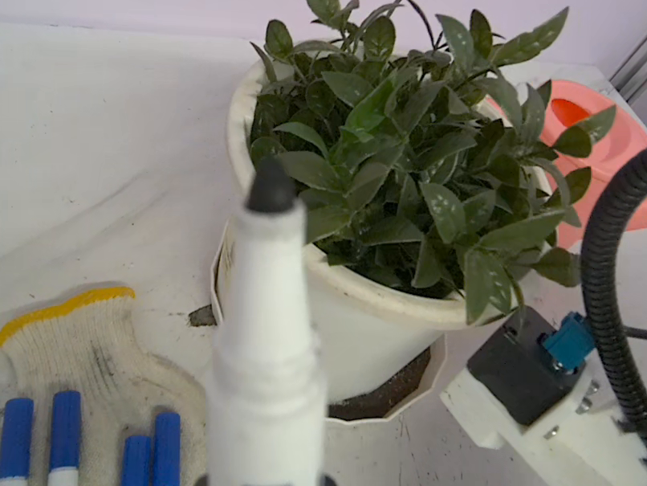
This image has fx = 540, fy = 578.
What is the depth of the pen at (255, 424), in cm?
6.0
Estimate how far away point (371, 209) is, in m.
0.21
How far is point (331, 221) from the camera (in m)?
0.21
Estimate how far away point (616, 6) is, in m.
0.63
